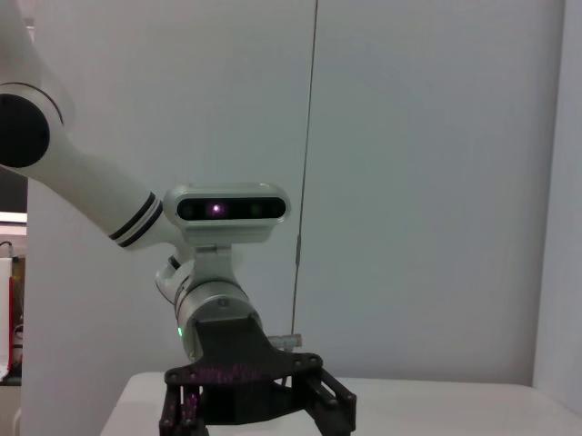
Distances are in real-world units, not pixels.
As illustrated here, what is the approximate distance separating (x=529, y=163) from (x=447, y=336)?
0.936 feet

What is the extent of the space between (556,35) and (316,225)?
0.44 metres

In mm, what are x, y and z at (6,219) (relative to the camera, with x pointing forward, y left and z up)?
(3863, 2016, 4)

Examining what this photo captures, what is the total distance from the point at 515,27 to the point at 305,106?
0.33 metres

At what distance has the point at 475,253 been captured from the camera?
829mm

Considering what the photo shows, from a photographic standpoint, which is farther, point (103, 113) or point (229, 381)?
point (103, 113)

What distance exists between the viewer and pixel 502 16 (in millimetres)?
799

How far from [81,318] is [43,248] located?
0.11m

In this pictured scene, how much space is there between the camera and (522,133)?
817 millimetres

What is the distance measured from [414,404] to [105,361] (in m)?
0.44

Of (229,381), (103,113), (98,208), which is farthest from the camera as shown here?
(103,113)

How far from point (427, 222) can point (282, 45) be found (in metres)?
0.33

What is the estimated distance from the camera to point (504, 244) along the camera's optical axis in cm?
83.1

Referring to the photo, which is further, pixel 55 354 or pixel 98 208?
pixel 55 354

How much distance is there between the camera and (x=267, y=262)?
0.80 metres

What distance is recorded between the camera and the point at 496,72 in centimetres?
80.6

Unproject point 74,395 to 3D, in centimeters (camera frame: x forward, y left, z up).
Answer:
(79.8, 32.0, -25.3)

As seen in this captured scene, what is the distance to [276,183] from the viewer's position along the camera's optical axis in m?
0.79

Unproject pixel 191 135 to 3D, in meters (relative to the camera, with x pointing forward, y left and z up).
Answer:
(0.773, 0.148, 0.118)

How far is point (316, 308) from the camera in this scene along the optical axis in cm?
81.6

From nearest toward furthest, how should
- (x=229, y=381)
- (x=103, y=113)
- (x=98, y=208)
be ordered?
(x=229, y=381)
(x=98, y=208)
(x=103, y=113)

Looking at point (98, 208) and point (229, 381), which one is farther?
point (98, 208)

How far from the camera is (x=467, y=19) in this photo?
2.606 ft
